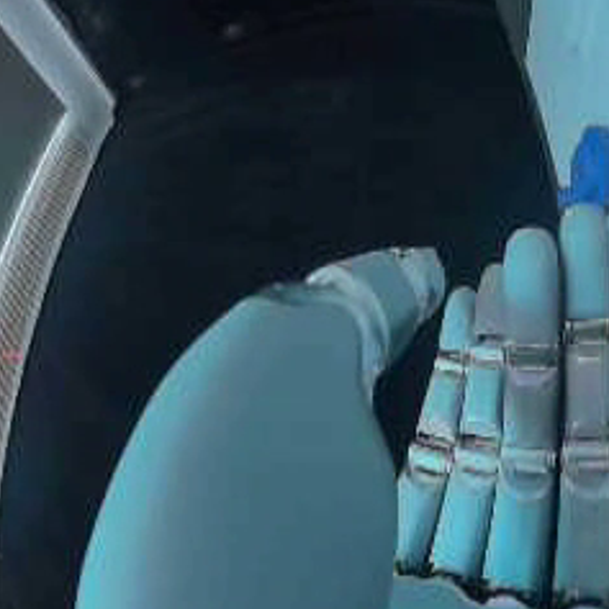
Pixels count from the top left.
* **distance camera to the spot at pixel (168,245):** 116.7 cm
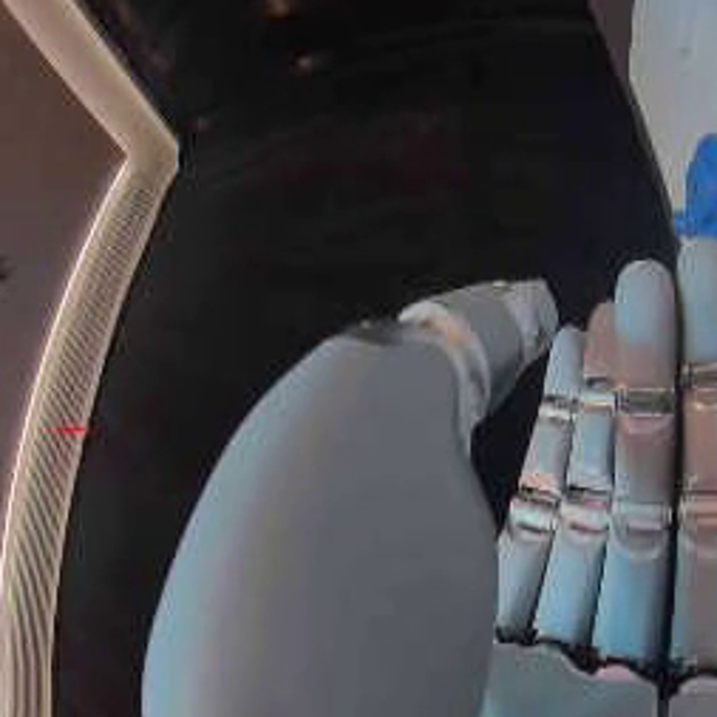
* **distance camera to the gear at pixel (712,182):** 16.4 cm
